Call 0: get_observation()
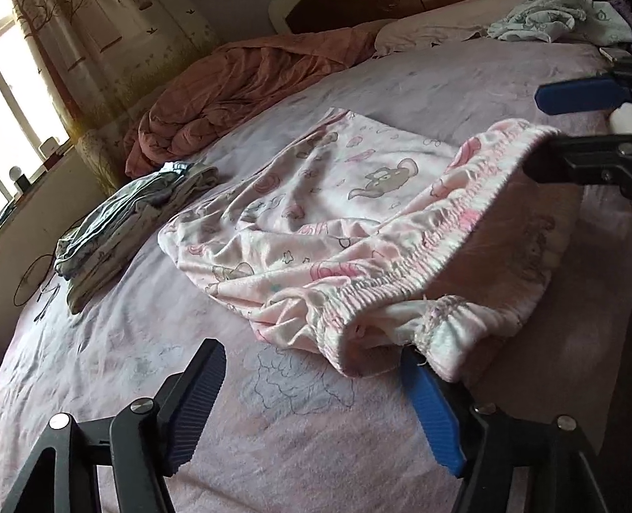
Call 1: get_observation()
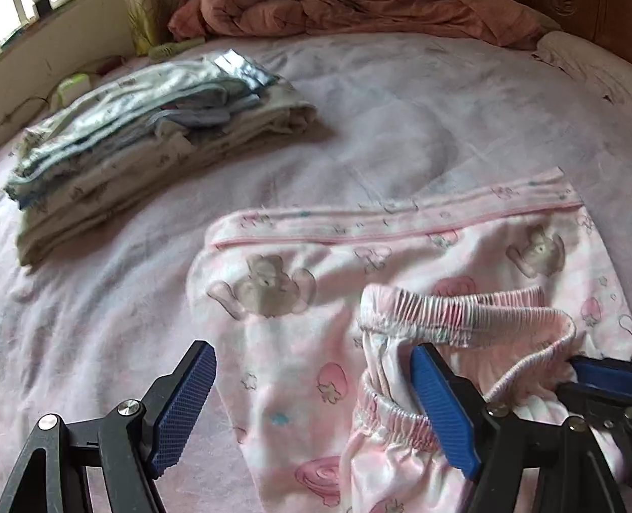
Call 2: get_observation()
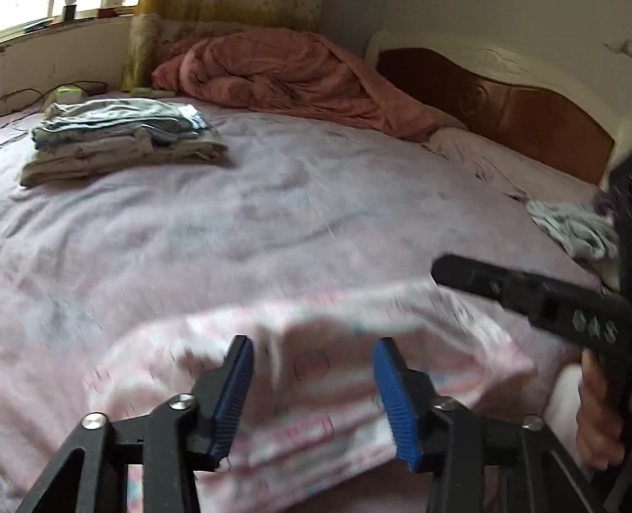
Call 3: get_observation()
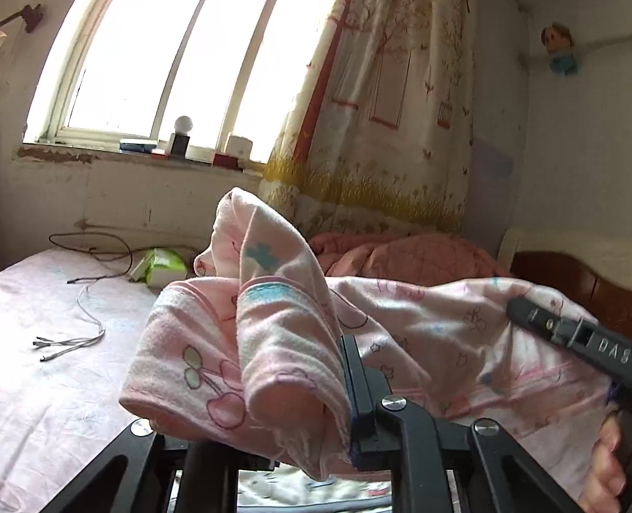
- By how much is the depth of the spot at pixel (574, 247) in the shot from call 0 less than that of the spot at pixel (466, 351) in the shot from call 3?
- 0.034 metres
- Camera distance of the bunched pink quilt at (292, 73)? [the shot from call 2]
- Roughly 0.930 metres
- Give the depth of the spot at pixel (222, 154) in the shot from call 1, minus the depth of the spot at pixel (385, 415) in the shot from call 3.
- 0.205 metres
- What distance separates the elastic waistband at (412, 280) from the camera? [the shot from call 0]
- Roughly 0.102 metres
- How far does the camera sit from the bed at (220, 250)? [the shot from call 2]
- Roughly 0.288 metres
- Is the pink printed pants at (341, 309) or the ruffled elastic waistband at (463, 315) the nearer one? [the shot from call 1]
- The ruffled elastic waistband
